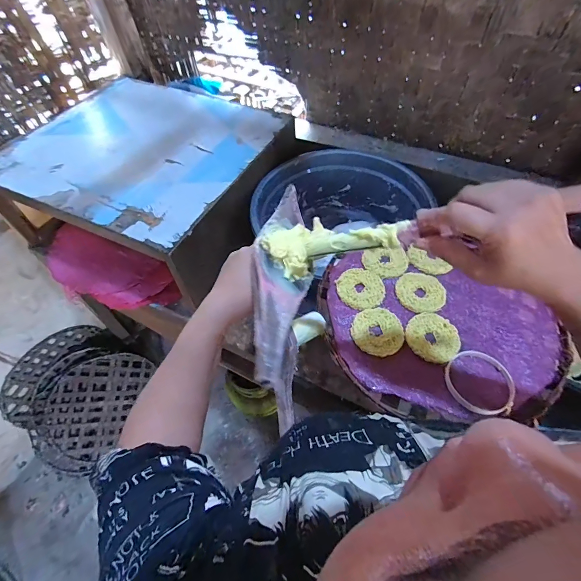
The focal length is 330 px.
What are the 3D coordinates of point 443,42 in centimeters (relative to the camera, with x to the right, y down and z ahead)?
(35.8, -58.0, 77.1)

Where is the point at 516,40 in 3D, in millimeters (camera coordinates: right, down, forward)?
(488, -538, 711)

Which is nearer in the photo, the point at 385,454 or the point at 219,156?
the point at 385,454

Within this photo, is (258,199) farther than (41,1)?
No

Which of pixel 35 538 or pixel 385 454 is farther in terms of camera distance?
pixel 35 538

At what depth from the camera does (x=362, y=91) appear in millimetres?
945

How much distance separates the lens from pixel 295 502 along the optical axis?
23.8 centimetres

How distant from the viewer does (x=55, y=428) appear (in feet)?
3.991

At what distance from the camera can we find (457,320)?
1.740 feet

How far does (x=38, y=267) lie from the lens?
1.083 meters

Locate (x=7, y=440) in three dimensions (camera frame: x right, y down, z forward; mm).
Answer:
(-1037, 549, 1209)

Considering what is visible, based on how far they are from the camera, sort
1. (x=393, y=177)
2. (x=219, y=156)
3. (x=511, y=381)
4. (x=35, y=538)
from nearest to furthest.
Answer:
(x=511, y=381)
(x=219, y=156)
(x=393, y=177)
(x=35, y=538)

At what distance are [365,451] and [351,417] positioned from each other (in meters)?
0.071

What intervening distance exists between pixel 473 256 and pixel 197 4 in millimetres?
1181

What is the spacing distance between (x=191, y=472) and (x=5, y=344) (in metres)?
1.150

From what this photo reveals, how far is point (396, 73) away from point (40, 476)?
1.845 meters

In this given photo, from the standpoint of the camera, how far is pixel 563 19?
65.8cm

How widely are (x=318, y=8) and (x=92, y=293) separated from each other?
932 millimetres

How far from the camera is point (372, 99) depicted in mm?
950

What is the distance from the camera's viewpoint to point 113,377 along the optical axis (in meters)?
1.326

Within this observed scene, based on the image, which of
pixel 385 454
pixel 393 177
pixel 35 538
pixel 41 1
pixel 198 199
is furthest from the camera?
pixel 35 538

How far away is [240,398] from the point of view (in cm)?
123.2

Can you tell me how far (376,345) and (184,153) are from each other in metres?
0.623
